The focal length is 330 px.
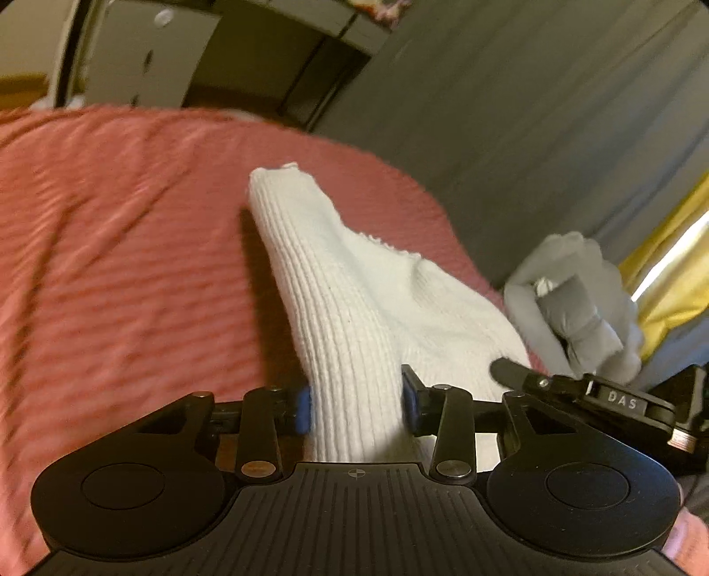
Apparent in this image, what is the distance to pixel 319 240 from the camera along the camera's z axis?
0.584ft

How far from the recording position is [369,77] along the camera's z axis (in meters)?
1.259

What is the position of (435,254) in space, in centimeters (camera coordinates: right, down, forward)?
(10.8, -5.3, 43.5)

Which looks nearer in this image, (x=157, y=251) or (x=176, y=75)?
(x=157, y=251)

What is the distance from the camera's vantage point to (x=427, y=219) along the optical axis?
1.632 feet

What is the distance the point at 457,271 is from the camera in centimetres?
44.7

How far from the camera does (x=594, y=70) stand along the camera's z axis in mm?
711

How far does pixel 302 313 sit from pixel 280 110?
1.801 meters

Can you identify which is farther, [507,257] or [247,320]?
[507,257]

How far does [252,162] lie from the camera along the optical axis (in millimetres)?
316

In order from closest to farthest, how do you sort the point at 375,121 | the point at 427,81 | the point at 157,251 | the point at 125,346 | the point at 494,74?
the point at 125,346 < the point at 157,251 < the point at 494,74 < the point at 427,81 < the point at 375,121

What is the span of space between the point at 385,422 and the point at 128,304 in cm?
15.8

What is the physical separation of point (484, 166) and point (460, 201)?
16.2cm

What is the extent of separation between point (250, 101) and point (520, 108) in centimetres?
128.5

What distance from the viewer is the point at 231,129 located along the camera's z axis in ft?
1.091

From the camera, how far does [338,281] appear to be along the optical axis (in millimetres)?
160

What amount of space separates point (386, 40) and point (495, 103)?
613 millimetres

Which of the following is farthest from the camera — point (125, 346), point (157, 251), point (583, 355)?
point (583, 355)

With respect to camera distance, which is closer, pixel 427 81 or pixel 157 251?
pixel 157 251

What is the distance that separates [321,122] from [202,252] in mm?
1489

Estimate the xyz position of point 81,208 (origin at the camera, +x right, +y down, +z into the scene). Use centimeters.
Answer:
(-19.2, -6.0, 16.8)

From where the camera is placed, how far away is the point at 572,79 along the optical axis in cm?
77.2

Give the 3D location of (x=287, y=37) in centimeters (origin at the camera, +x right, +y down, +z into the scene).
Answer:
(-32.5, -122.4, 121.6)
